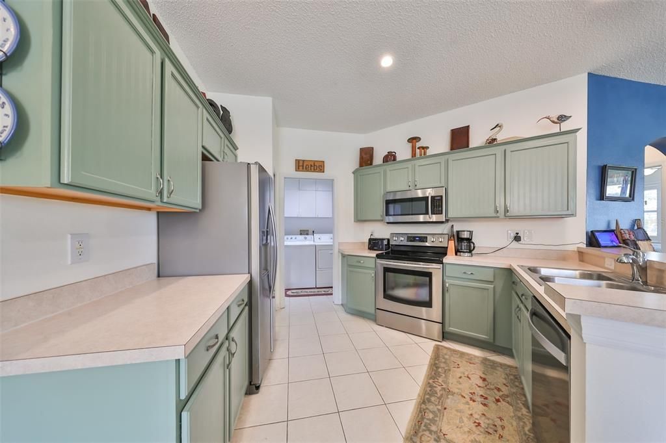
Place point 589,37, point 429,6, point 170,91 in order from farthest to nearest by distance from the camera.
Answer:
point 589,37 > point 429,6 > point 170,91

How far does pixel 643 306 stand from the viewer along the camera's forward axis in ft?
1.88

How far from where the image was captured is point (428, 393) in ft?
5.40

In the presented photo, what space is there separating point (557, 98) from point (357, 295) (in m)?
3.06

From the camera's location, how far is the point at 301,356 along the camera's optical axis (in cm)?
211

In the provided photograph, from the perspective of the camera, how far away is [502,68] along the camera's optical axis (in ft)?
6.94

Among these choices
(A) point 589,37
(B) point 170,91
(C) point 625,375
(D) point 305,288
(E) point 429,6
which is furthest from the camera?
(D) point 305,288

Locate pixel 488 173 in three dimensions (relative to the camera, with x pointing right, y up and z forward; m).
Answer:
(1.67, 0.52, 2.43)

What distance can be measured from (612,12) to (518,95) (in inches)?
36.7

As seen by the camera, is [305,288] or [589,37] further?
[305,288]

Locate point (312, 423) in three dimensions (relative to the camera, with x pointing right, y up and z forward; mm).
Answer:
(-128, -1263, 1403)

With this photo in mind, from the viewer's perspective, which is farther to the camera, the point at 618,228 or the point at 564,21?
the point at 618,228

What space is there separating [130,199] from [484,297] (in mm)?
2717

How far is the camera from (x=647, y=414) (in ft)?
1.91

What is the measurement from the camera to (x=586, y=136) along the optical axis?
2.17 meters

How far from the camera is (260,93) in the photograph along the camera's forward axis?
8.31 feet

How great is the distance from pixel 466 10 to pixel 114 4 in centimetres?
195

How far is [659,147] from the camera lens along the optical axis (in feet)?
8.00

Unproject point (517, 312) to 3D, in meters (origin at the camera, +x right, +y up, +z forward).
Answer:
(1.46, -0.72, 1.79)

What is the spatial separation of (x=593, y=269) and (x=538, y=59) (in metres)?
1.84

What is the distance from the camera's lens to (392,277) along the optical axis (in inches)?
106

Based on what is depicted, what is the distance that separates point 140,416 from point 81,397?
17 cm

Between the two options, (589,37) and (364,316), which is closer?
(589,37)
